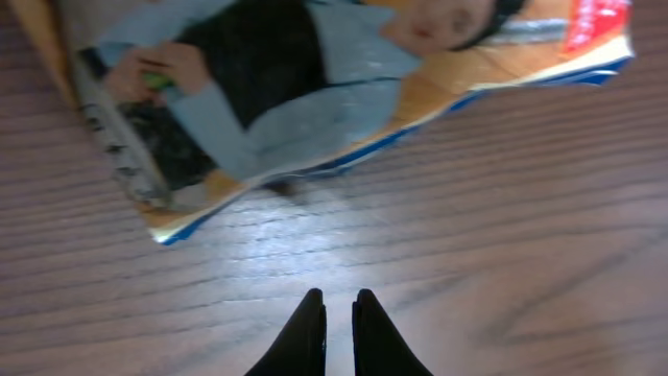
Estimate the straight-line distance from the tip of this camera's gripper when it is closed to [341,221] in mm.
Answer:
36

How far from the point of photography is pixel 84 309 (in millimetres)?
119

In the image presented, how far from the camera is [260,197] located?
0.372 ft

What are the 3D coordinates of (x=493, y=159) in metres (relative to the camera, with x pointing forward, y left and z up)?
(0.123, -0.057, 0.011)

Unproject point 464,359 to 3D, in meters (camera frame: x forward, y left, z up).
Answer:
(0.173, -0.066, -0.088)

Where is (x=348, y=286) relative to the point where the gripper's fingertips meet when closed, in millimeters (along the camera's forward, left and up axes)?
(42, -6, -6)

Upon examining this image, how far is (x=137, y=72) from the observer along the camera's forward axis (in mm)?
89

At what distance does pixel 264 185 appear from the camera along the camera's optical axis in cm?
11.2

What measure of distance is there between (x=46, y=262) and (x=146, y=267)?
0.030 m

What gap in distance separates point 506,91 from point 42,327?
0.595 feet

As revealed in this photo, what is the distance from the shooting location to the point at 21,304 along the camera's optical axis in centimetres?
11.4

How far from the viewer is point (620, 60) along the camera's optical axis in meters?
0.115

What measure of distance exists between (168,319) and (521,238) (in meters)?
0.146

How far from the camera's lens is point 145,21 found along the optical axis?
88mm

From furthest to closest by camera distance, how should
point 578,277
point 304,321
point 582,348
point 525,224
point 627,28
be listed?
point 582,348, point 578,277, point 525,224, point 627,28, point 304,321

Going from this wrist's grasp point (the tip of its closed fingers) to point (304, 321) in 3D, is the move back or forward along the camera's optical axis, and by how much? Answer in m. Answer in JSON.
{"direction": "back", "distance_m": 0.020}

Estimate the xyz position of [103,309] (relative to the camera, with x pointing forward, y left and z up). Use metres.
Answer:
(0.121, 0.084, -0.044)

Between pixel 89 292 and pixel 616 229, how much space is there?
0.216m

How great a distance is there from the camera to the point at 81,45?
0.087 metres

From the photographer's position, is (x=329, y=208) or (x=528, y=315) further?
(x=528, y=315)

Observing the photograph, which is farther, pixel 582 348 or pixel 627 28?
pixel 582 348

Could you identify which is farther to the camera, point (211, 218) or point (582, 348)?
point (582, 348)

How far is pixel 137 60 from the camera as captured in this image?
0.292 ft

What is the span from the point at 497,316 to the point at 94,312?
171 mm

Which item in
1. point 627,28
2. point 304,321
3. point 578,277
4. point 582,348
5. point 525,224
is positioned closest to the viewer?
point 304,321

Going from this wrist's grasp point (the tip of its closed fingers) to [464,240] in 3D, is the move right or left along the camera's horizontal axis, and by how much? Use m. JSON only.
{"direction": "right", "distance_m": 0.053}
